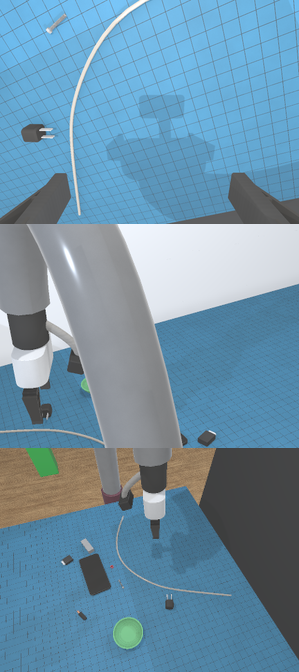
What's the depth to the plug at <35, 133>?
230 mm.
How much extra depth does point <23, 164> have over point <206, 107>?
44 mm.
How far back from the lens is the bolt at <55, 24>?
195 mm.
